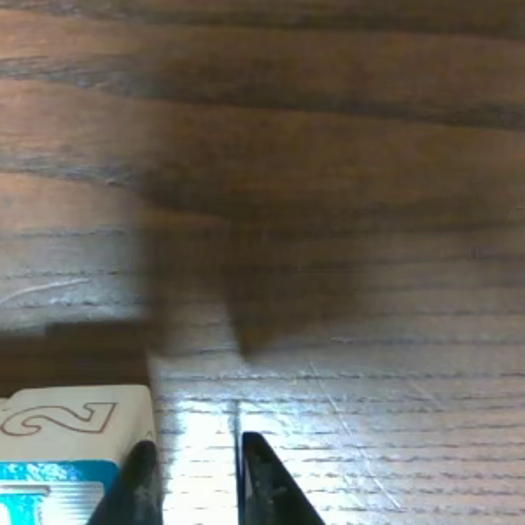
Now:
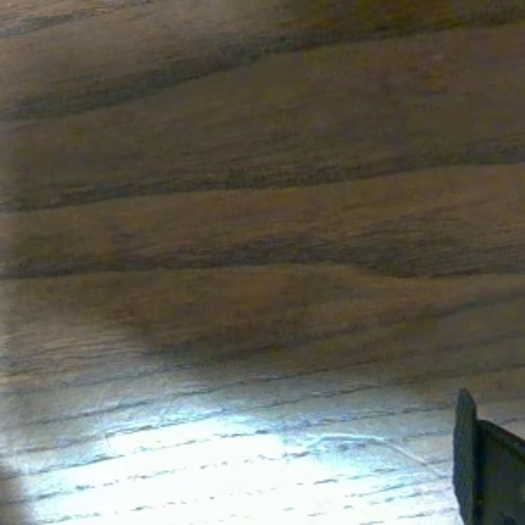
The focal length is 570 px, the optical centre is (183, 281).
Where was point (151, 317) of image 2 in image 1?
[372, 171]
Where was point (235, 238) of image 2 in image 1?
[488, 96]
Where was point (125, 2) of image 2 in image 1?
out of view
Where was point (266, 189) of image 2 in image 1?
out of view
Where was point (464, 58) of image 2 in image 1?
out of view
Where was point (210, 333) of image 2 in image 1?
[434, 199]
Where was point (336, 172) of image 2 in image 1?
out of view
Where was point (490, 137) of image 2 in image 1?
out of view
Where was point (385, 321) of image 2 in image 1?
out of view
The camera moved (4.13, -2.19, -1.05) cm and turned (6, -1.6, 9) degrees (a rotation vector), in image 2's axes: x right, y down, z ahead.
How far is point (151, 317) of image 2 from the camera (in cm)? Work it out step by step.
Same point in image 1: (372, 171)
Lens distortion: small
Without the rotation = (372, 171) rotated by (-6, 1.6, -9) degrees = (372, 202)
Shift in x = 372 − 151 = 221 px
Pixels from centre = 372 − 183 = 189 px
Depth = (focal length × move right − pixels from centre × move ahead) ÷ shift = (570 × 4.13 − 189 × (-1.05)) ÷ 221 = (2354.1 − (-198.45)) ÷ 221 = 2552.55 ÷ 221 = 11.6 cm
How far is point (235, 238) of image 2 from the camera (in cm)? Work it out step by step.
Same point in image 1: (488, 96)
Lens distortion: small
Without the rotation = (488, 96) rotated by (-6, 1.6, -9) degrees = (471, 112)
Shift in x = 471 − 235 = 236 px
Pixels from centre = 471 − 183 = 288 px
Depth = (focal length × move right − pixels from centre × move ahead) ÷ shift = (570 × 4.13 − 288 × (-1.05)) ÷ 236 = (2354.1 − (-302.4)) ÷ 236 = 2656.5 ÷ 236 = 11.3 cm
